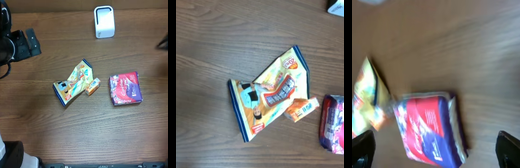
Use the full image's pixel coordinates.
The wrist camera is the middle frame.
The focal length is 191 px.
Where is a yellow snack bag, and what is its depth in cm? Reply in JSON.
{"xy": [271, 91], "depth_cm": 43.8}
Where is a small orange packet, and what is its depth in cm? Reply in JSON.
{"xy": [301, 108], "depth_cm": 42.8}
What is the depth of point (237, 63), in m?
0.460
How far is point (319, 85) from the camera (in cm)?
49.4
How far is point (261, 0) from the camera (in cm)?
47.7
